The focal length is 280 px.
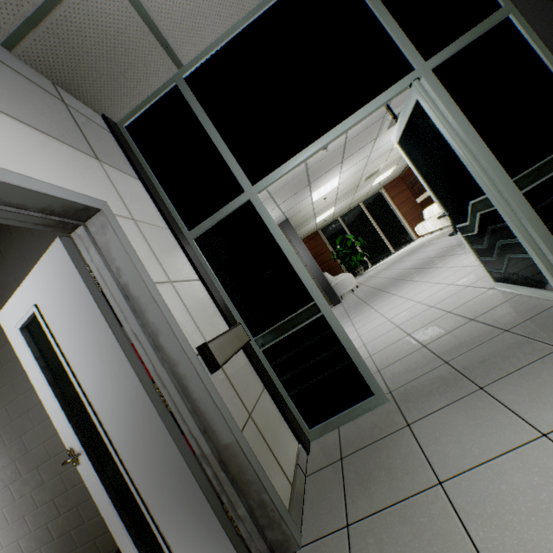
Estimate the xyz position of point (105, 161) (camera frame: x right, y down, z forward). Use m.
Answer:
(-1.24, -0.84, 2.00)

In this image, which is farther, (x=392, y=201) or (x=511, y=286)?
(x=392, y=201)

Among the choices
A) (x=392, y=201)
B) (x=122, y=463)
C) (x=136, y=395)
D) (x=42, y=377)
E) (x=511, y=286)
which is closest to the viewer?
(x=136, y=395)

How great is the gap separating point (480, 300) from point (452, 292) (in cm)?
76

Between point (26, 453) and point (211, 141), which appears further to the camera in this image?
point (26, 453)

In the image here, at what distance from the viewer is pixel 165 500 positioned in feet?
5.08

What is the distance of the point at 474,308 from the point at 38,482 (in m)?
4.61

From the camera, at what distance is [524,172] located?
201 cm

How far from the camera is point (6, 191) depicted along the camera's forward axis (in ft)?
3.71

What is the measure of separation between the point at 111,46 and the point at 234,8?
1.01 meters

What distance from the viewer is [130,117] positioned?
252cm

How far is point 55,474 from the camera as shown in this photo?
2615 millimetres

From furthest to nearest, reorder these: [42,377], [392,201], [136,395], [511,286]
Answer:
[392,201] > [511,286] > [42,377] > [136,395]

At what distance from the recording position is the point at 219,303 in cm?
227

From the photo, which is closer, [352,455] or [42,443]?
[352,455]

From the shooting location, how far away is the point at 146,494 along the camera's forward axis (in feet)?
5.27

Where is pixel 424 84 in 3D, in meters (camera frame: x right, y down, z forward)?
(1.14, -1.47, 2.12)

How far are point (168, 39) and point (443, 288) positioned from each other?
4286 millimetres

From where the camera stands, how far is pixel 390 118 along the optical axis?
6.19m

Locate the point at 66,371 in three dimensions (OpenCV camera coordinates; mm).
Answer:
(-1336, 609, 1763)

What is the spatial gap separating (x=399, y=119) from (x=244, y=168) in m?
1.57

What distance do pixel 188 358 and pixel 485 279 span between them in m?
3.60

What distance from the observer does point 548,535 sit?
913 mm
